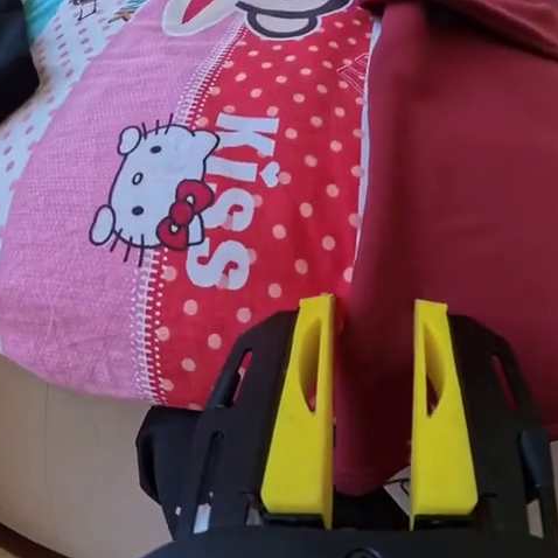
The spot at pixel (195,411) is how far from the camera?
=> 20.3cm
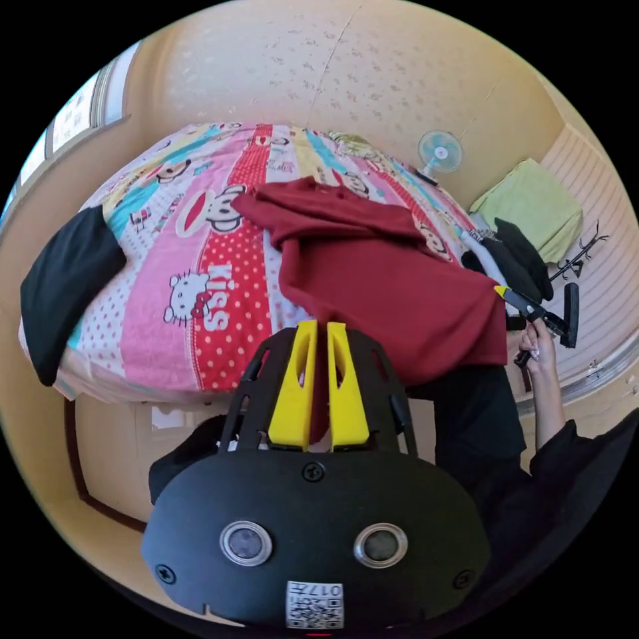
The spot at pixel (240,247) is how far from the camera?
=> 30.6cm
